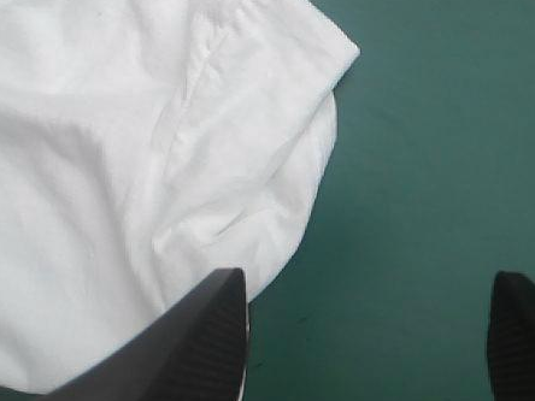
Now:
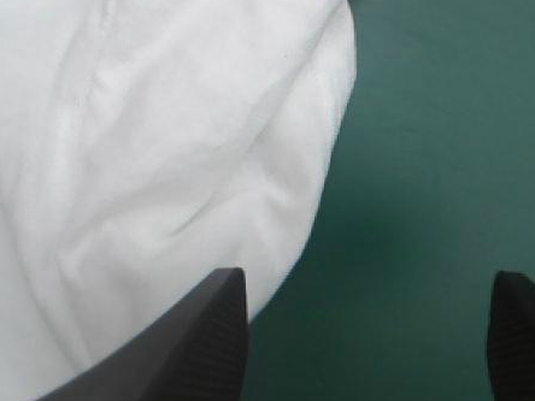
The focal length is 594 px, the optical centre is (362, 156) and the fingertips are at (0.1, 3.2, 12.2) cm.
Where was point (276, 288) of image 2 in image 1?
[279, 270]
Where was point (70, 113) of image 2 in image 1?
[158, 158]
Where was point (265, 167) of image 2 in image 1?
[276, 194]
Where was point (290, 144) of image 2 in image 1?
[293, 181]
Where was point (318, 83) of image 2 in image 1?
[312, 143]
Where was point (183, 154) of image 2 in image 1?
[228, 184]
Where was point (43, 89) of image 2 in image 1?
[144, 143]
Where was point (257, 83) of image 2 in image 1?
[274, 142]
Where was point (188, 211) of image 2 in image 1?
[229, 218]
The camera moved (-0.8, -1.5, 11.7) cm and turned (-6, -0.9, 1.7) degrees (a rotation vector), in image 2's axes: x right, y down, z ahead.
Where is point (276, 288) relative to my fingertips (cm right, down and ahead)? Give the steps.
Match in image 1: (279, 270)
Lens distortion: small
Without the rotation = (279, 270) rotated by (6, 0.9, -1.7) degrees = (292, 209)
Shift in y = 209 − 288 = -79 px
Pixels from centre = 209 − 156 = 53 px
Depth = (focal length × move down − pixels from centre × move ahead) / shift = (594 × (-1.5) − 53 × 11.7) / (-79) = (-891 − 620.1) / (-79) = -1511.1 / (-79) = 19.1 cm
Right of the camera = (x − centre x) × depth / focal length = (276 − 362) × 19.1 / 594 = -2.8 cm
Down from the camera = (y − centre y) × depth / focal length = (288 − 156) × 19.1 / 594 = 4.2 cm
From the fingertips = (right, down, depth) − fingertips = (-2.8, 4.2, 19.1) − (0.1, 3.2, 12.2) = (-2.9, 1.0, 6.9) cm
Is that point where the fingertips would close? no
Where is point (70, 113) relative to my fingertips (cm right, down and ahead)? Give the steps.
Match in image 1: (158, 158)
Lens distortion: small
Without the rotation = (158, 158) rotated by (6, 0.9, -1.7) degrees = (167, 102)
Shift in x = 167 − 70 = 97 px
Pixels from centre = 167 − 362 = -195 px
Depth = (focal length × move right − pixels from centre × move ahead) / shift = (594 × (-0.8) − (-195) × 11.7) / 97 = (-475.2 − (-2281.5)) / 97 = 1806.3 / 97 = 18.6 cm
Right of the camera ≈ -9.0 cm
Down from the camera ≈ -1.3 cm
From the fingertips = (right, down, depth) − fingertips = (-9.0, -1.3, 18.6) − (0.1, 3.2, 12.2) = (-9.1, -4.5, 6.4) cm
Is that point where the fingertips would close? no
